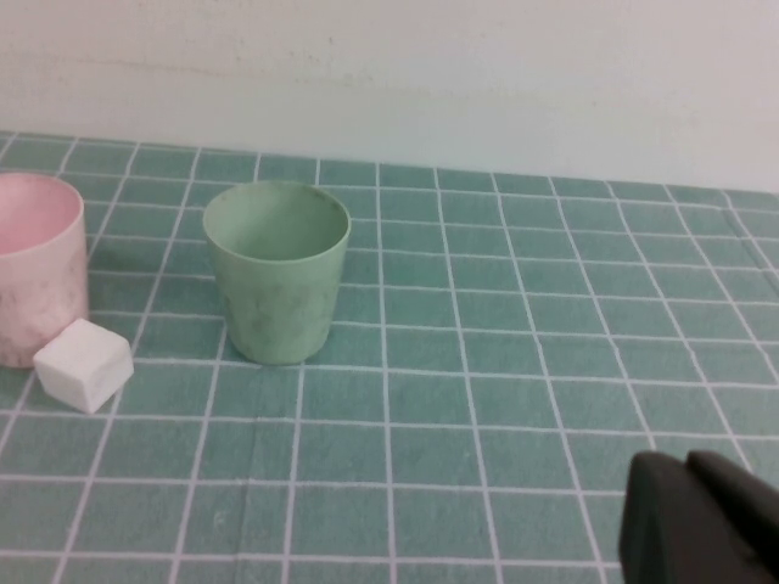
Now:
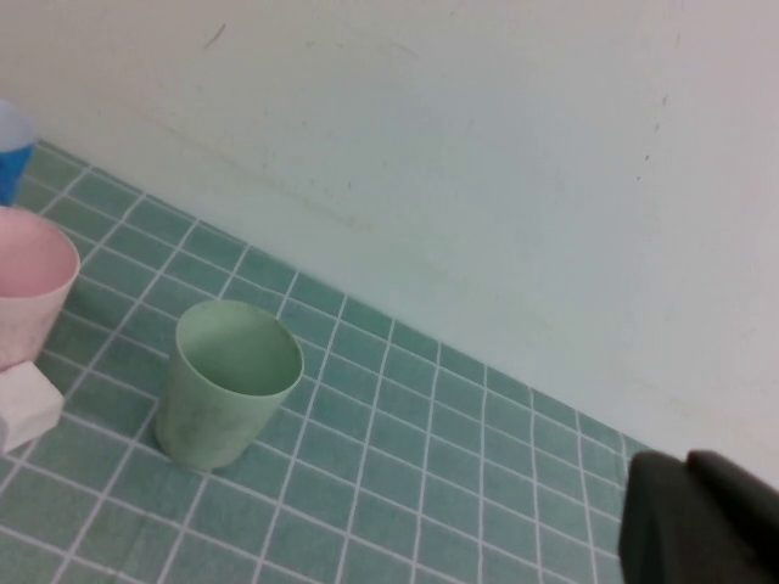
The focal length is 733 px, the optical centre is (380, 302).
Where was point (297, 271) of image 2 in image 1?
[318, 159]
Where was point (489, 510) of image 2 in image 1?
[608, 305]
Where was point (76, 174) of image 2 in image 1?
[65, 150]
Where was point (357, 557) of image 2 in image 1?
[484, 391]
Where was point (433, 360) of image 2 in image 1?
[491, 190]
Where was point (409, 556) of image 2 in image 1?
[539, 373]
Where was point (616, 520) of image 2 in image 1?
[750, 269]
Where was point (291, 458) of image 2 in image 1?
[380, 326]
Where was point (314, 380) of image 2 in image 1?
[375, 250]
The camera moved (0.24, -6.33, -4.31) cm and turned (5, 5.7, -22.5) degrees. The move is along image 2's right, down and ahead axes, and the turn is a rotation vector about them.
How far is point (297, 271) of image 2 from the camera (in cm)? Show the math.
In image 1: (318, 159)
Lens distortion: small
Corrected for the turn = (318, 159) rotated by (-5, -5.7, 22.5) degrees = (294, 195)
Parallax in y = 195 - 271 = -76 px
Pixels from centre = 195 - 302 = -107 px
Depth = (focal length * move down - pixels from centre * move ahead) / parallax = (733 * (-6.33) - (-107) * (-4.31)) / (-76) = (-4639.89 - 461.17) / (-76) = -5101.06 / (-76) = 67.1 cm
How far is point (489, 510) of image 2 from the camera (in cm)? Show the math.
In image 1: (608, 305)
Lens distortion: small
Corrected for the turn = (608, 305) rotated by (-5, -5.7, 22.5) degrees = (503, 439)
Parallax in y = 439 - 510 = -71 px
Pixels from centre = 439 - 302 = 137 px
Depth = (focal length * move down - pixels from centre * move ahead) / parallax = (733 * (-6.33) - 137 * (-4.31)) / (-71) = (-4639.89 - (-590.47)) / (-71) = -4049.42 / (-71) = 57.0 cm
